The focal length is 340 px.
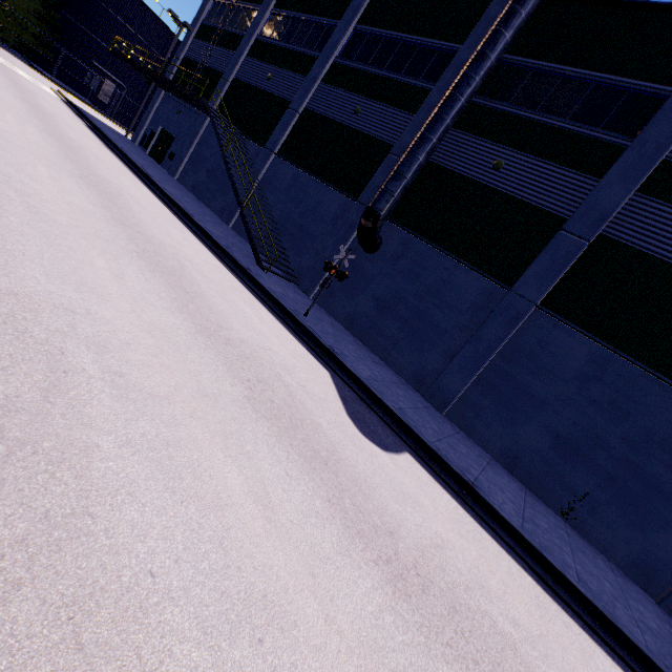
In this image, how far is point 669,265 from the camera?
990 centimetres

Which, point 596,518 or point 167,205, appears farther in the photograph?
point 167,205

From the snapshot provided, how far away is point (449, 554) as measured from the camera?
203 inches

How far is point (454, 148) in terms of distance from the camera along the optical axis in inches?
547

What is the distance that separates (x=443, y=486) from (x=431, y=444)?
1.14 meters

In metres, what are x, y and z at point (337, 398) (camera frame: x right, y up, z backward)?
(0.04, -1.46, -7.84)

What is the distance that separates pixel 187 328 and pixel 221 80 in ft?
81.3

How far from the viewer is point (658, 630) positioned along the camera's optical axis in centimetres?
722

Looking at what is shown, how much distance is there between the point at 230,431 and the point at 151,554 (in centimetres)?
189

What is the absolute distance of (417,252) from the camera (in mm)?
13953

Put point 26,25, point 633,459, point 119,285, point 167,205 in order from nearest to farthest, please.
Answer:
point 119,285, point 633,459, point 167,205, point 26,25

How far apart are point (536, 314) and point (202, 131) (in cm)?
2420

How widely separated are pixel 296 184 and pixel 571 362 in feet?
49.6

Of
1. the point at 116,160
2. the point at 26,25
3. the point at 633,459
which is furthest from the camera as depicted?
the point at 26,25

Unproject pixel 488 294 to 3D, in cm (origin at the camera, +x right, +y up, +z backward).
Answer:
(558, 152, -1228)

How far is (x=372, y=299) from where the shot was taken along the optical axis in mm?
14641

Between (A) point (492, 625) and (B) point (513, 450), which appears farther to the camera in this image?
(B) point (513, 450)

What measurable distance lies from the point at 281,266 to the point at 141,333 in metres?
13.1

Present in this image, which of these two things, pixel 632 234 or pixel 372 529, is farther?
pixel 632 234

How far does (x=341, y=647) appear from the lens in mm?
2861

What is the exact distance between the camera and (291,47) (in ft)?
66.2

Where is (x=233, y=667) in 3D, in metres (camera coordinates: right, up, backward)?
(-0.69, -2.25, -2.28)

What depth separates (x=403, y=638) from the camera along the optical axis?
131 inches
